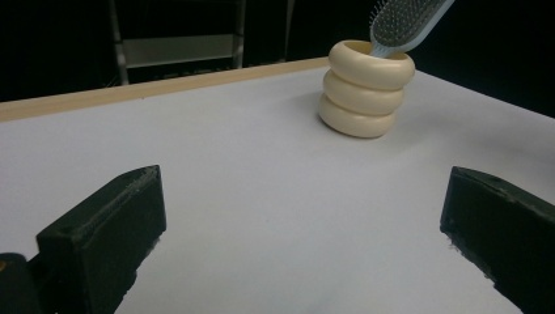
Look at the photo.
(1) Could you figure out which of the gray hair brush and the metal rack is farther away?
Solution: The metal rack, I'd say.
